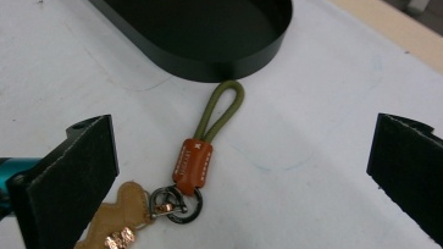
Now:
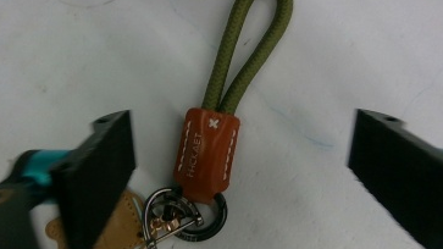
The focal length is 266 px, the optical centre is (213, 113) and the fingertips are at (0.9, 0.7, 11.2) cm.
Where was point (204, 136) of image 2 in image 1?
[192, 152]
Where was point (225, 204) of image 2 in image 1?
[201, 200]
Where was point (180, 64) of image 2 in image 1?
[182, 120]
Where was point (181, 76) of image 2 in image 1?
[182, 126]
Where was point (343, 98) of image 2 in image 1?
[275, 143]
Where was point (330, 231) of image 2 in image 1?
[271, 226]
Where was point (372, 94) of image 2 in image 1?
[292, 142]
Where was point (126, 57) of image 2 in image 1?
[153, 116]
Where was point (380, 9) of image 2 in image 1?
[293, 99]
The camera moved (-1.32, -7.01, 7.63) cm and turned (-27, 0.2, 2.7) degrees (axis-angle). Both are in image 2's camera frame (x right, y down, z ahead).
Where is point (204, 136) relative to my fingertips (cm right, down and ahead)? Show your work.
Match in image 1: (192, 152)
Lens distortion: small
Without the rotation = (192, 152) rotated by (27, -0.2, -2.7) degrees = (189, 24)
Disparity in y = 24 − 136 = -112 px
Pixels from centre = 24 − 113 = -89 px
Depth = (focal length × move down − pixels from centre × move ahead) ÷ disparity = (266 × (-7.01) − (-89) × 7.63) ÷ (-112) = (-1864.66 − (-679.07)) ÷ (-112) = -1185.59 ÷ (-112) = 10.6 cm
Right of the camera = (x − centre x) × depth ÷ focal length = (204 − 213) × 10.6 ÷ 266 = -0.4 cm
Down from the camera = (y − centre y) × depth ÷ focal length = (136 − 113) × 10.6 ÷ 266 = 0.9 cm
From the fingertips = (right, down, depth) − fingertips = (-0.4, 0.9, 10.6) − (0.9, 0.7, 11.2) = (-1.3, 0.2, -0.6) cm
Between the fingers? yes
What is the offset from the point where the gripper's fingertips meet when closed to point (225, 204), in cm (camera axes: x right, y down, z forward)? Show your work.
Match in image 1: (201, 200)
Lens distortion: small
Without the rotation = (201, 200) rotated by (27, -0.2, -2.7) degrees = (202, 72)
Disparity in y = 72 − 204 = -132 px
Pixels from centre = 72 − 113 = -41 px
Depth = (focal length × move down − pixels from centre × move ahead) ÷ disparity = (266 × (-7.01) − (-41) × 7.63) ÷ (-132) = (-1864.66 − (-312.83)) ÷ (-132) = -1551.83 ÷ (-132) = 11.8 cm
Right of the camera = (x − centre x) × depth ÷ focal length = (225 − 213) × 11.8 ÷ 266 = 0.5 cm
Down from the camera = (y − centre y) × depth ÷ focal length = (204 − 113) × 11.8 ÷ 266 = 4.0 cm
From the fingertips = (right, down, depth) − fingertips = (0.5, 4.0, 11.8) − (0.9, 0.7, 11.2) = (-0.4, 3.3, 0.6) cm
Between the fingers? no
